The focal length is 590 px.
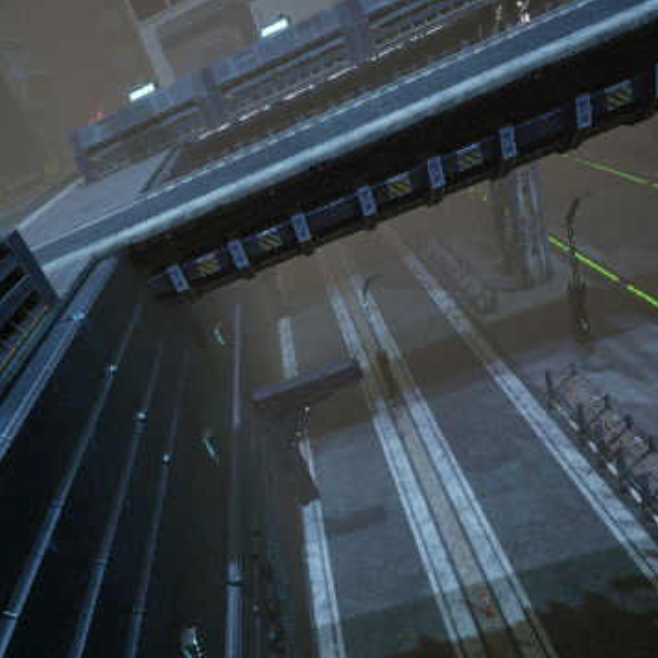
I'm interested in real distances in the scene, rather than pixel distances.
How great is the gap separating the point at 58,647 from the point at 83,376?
372 centimetres

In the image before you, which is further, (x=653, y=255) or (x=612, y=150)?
(x=612, y=150)

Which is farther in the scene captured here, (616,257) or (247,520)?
(616,257)

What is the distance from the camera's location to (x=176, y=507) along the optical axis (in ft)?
29.7

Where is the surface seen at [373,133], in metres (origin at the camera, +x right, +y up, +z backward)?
(0.66, 3.24, -11.00)

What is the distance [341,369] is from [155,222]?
29.7 feet

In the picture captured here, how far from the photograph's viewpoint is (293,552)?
1776 centimetres

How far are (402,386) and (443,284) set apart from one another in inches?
373

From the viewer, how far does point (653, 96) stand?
12.1 m

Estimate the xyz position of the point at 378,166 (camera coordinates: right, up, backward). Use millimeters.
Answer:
(816, 2884, -11768)

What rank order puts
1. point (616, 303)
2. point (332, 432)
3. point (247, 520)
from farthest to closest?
point (616, 303) > point (332, 432) > point (247, 520)

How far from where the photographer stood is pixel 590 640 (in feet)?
45.8

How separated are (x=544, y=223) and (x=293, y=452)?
53.1 feet

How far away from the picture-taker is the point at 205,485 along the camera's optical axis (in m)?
11.7

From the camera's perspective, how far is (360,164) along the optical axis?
38.1 ft

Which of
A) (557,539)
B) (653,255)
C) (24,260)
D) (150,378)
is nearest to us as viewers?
(24,260)

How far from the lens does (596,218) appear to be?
1481 inches

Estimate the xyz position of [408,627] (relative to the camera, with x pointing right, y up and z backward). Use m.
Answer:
(2.15, -8.20, -15.47)

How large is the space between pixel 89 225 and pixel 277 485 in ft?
30.4

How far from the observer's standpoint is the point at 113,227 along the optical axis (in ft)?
42.2

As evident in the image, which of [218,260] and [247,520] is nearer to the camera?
[218,260]

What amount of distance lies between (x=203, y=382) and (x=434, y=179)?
702 cm

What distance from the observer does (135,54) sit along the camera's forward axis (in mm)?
59207
